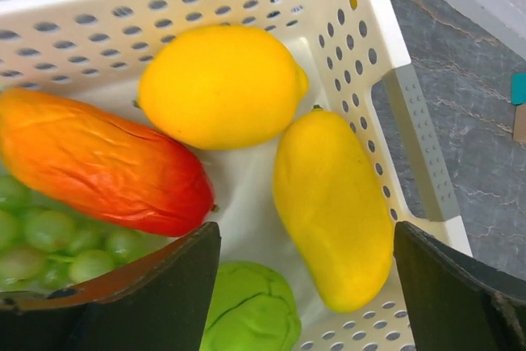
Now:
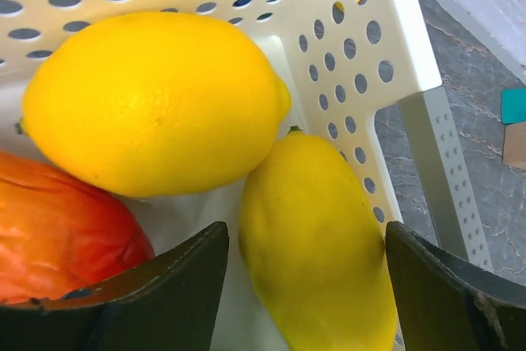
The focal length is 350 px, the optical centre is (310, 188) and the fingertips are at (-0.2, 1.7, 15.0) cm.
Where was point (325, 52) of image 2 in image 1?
[335, 46]
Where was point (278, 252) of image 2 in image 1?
[296, 196]
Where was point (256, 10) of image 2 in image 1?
[284, 19]
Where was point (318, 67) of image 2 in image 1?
[332, 58]
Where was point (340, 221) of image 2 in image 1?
[344, 177]
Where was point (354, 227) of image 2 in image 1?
[356, 182]
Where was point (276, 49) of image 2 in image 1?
[303, 47]
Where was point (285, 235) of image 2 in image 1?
[302, 185]
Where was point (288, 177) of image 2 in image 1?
[306, 143]
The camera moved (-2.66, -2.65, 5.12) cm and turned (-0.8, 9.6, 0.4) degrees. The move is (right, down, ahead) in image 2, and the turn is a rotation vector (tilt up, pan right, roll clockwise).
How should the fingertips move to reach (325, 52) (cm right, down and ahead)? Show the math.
Match in image 1: (335, 46)
Lens distortion: small
Without the rotation = (335, 46) rotated by (0.8, -9.6, -0.4) degrees = (275, 40)
Parallax in x = 275 - 325 = -50 px
Pixels from centre = 275 - 310 = -35 px
Depth = (focal length * move right - pixels from centre * move ahead) / parallax = (350 * (-2.66) - (-35) * 5.12) / (-50) = (-931 - (-179.2)) / (-50) = -751.8 / (-50) = 15.0 cm
Right of the camera = (x - centre x) * depth / focal length = (325 - 310) * 15.0 / 350 = 0.6 cm
Down from the camera = (y - centre y) * depth / focal length = (52 - 188) * 15.0 / 350 = -5.8 cm
From the fingertips = (right, down, depth) - fingertips = (0.6, -5.8, 15.0) - (-0.2, 1.7, 15.0) = (0.8, -7.5, 0.0) cm
Would closing now pinch that exact spot? no
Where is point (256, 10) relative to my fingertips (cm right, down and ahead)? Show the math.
Match in image 1: (284, 19)
Lens distortion: small
Without the rotation = (284, 19) rotated by (0.8, -9.6, -0.4) degrees = (222, 9)
Parallax in x = 222 - 256 = -34 px
Pixels from centre = 222 - 310 = -88 px
Depth = (focal length * move right - pixels from centre * move ahead) / parallax = (350 * (-2.66) - (-88) * 5.12) / (-34) = (-931 - (-450.56)) / (-34) = -480.44 / (-34) = 14.1 cm
Right of the camera = (x - centre x) * depth / focal length = (256 - 310) * 14.1 / 350 = -2.2 cm
Down from the camera = (y - centre y) * depth / focal length = (10 - 188) * 14.1 / 350 = -7.2 cm
From the fingertips = (right, down, depth) - fingertips = (-2.2, -7.2, 14.1) - (-0.2, 1.7, 15.0) = (-2.0, -8.9, -0.9) cm
Would closing now pinch that exact spot? no
